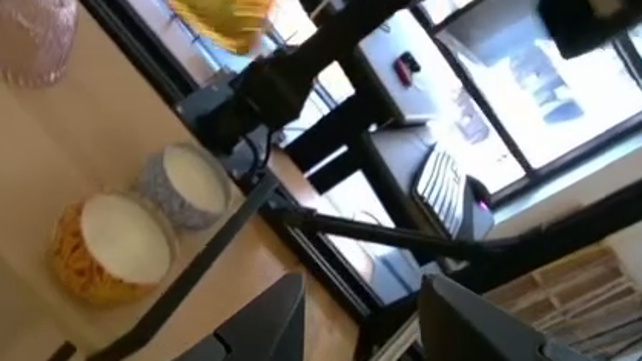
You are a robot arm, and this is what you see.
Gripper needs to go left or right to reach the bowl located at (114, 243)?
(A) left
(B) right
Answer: (A)
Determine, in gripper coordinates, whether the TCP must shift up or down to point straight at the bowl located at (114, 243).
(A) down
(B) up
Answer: (A)
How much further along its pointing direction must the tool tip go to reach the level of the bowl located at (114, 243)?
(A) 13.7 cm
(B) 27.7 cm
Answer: (A)
